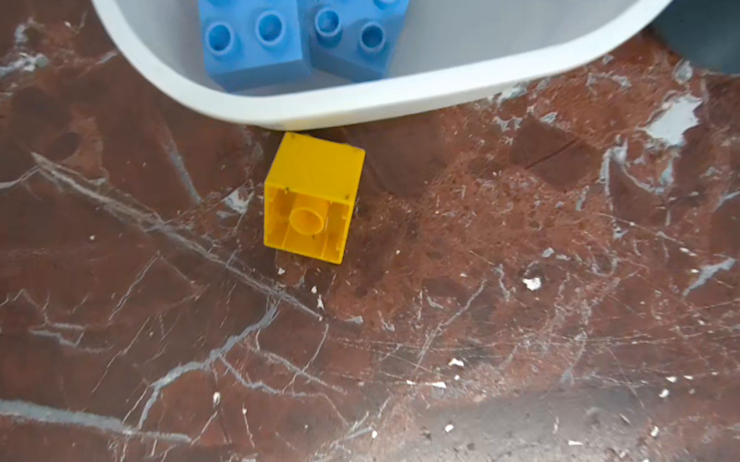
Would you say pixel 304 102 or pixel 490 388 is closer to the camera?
pixel 304 102

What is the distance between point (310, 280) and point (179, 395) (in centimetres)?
7.3

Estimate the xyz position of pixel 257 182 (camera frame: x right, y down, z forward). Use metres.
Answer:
(-0.047, -0.018, 0.176)

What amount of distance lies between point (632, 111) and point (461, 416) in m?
0.13

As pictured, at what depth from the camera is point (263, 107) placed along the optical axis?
4.41 inches

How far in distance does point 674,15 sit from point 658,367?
0.395ft

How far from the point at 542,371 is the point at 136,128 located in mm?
192

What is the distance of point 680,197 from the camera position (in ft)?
0.61

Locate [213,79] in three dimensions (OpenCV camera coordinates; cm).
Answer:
(-5.0, -4.5, 13.4)

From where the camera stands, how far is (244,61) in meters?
0.13

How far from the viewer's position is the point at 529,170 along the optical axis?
0.18 metres

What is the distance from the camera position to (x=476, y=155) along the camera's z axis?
7.11 inches

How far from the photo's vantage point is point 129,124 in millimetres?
173

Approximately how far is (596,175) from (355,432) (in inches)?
5.35

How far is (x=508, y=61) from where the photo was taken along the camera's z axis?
0.377ft

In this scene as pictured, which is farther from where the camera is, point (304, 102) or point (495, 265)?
point (495, 265)

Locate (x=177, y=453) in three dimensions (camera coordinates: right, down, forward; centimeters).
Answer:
(-8.3, 9.0, 17.1)

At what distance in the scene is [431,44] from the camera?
17.7 cm

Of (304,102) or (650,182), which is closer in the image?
(304,102)

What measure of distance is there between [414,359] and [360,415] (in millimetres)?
31

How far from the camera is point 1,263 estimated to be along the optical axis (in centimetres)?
16.8
